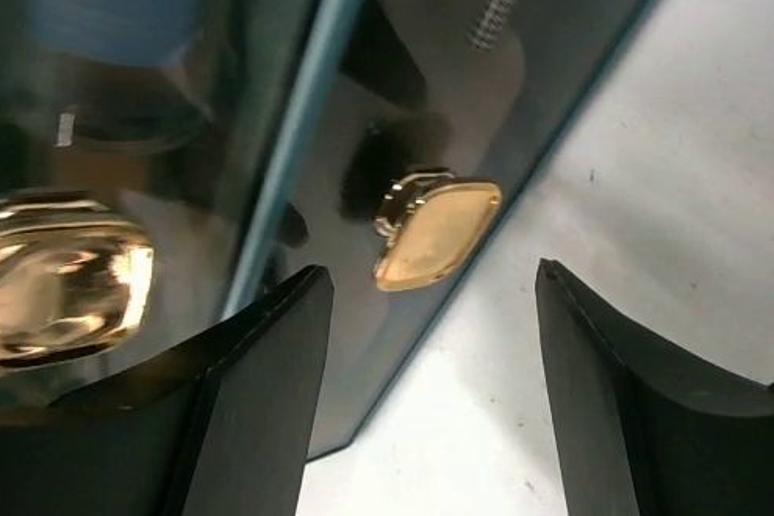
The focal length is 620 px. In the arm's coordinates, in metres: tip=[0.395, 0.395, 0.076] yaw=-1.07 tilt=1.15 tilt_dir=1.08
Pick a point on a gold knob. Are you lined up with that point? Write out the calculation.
Gold knob: at (50, 268)
Where the gripper would land if it went straight down: (433, 275)
Offset right in the picture ≈ 0.003 m
Offset up in the picture ≈ 0.008 m
Picture right, in the arm's axes = (cos(yaw), sin(yaw)) = (cos(-1.07), sin(-1.07)) = (0.480, -0.877)
Picture up, in the arm's axes = (-sin(yaw), cos(yaw)) = (0.877, 0.480)
Move = offset right · picture right + offset up · picture up = 0.003 · (0.480, -0.877) + 0.008 · (0.877, 0.480) = (0.008, 0.001) m
New position = tip + move = (0.395, 0.395) + (0.008, 0.001) = (0.403, 0.396) m
Distance to move = √(0.008² + 0.001²) = 0.008 m
Lined up (within 0.02 m)? 0.008 < 0.02, so yes
